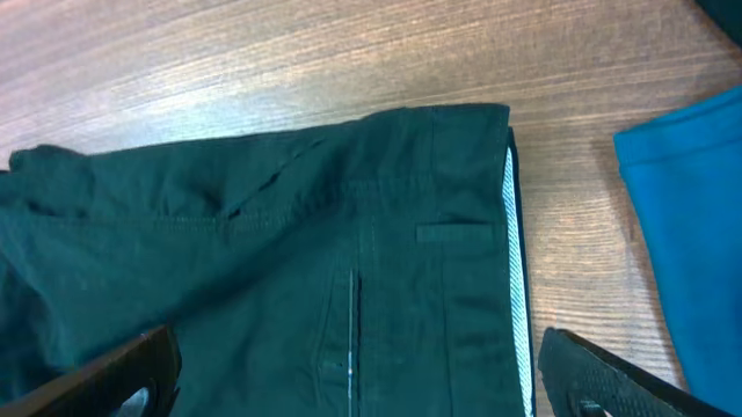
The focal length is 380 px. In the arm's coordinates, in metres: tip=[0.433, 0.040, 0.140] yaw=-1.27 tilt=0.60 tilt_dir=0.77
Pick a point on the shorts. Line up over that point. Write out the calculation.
Shorts: pixel (290, 255)
Spot straight below the gripper: (437, 287)
Gap right in the picture ≈ -0.105 m
Gap up in the picture ≈ 0.018 m
Picture right, in the arm's axes = (cos(yaw), sin(yaw)) = (cos(-1.27), sin(-1.27)) = (0.296, -0.955)
Picture up, in the arm's axes = (-sin(yaw), cos(yaw)) = (0.955, 0.296)
Move = gap right × picture right + gap up × picture up = -0.105 × (0.296, -0.955) + 0.018 × (0.955, 0.296) = (-0.014, 0.106) m
Target = tip + move = (0.433, 0.040) + (-0.014, 0.106) = (0.419, 0.146) m
Distance to move = √((-0.014)² + 0.106²) = 0.107 m
Lined up before the move (within 0.02 m)? 0.107 ≥ 0.02, so no
